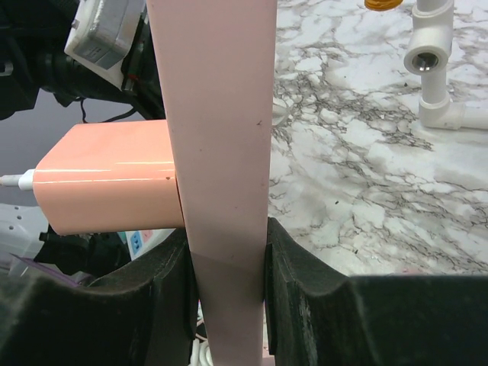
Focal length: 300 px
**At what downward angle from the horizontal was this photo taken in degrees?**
About 49 deg.

